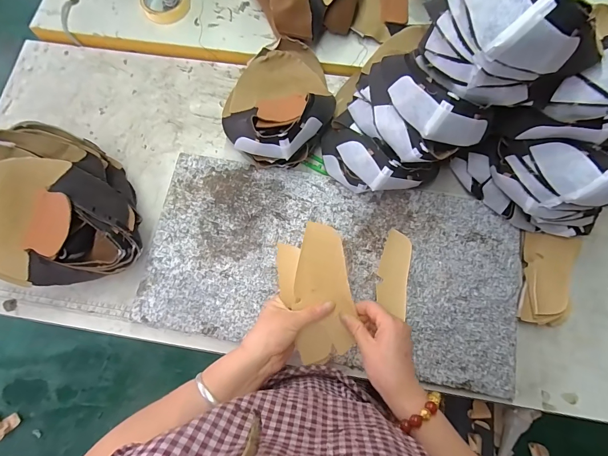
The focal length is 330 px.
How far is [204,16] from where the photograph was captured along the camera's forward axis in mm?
651

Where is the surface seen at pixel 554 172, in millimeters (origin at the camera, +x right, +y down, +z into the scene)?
(314, -70, 413)

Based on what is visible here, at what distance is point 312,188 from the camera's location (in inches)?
22.48

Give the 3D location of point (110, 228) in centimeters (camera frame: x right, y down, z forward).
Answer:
(-27.9, 0.0, 47.5)

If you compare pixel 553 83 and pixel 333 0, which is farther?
pixel 333 0

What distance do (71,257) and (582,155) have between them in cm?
68.5

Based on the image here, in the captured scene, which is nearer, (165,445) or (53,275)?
(165,445)

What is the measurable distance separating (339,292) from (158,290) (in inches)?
12.29

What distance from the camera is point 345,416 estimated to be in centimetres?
30.4

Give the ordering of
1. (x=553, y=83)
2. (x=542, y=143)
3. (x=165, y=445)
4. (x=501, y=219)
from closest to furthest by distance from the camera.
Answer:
1. (x=165, y=445)
2. (x=553, y=83)
3. (x=542, y=143)
4. (x=501, y=219)

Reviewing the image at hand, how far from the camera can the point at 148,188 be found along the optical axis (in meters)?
0.60

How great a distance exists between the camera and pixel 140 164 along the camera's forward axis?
0.62 m

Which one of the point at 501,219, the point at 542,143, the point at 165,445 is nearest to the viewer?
the point at 165,445

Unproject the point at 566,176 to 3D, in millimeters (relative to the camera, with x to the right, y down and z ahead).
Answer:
(322, -63, 404)

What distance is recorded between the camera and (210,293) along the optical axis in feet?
1.76

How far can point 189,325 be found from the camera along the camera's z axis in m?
0.52

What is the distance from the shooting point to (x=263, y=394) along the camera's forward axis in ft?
1.01

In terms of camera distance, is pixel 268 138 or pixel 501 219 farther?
pixel 501 219

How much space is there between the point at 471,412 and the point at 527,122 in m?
0.82

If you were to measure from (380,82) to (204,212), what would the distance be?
0.35 meters

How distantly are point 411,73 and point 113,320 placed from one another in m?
0.59

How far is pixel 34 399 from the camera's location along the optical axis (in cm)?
117.4

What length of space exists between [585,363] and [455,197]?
320mm
